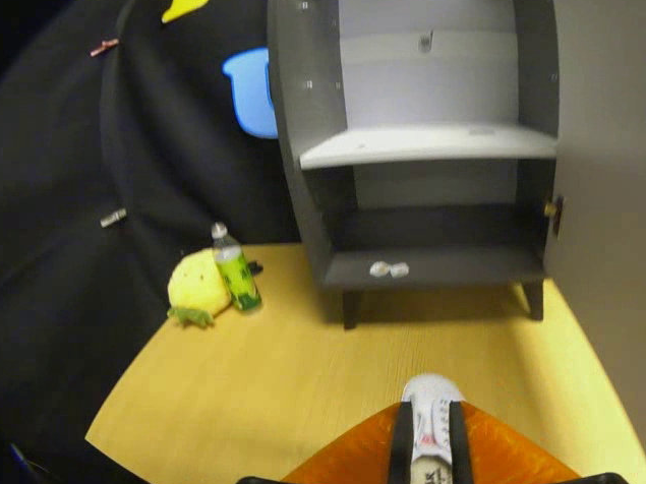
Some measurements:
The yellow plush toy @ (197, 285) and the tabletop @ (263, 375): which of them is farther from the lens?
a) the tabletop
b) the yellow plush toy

b)

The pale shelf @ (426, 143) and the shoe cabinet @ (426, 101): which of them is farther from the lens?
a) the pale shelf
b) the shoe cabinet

b)

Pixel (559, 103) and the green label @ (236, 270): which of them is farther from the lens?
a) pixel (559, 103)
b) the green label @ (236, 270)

b)

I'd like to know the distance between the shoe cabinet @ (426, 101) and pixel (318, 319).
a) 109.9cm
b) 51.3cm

b)

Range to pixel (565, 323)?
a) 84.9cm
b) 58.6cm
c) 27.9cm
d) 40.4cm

d)

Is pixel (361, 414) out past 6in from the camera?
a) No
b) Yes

b)

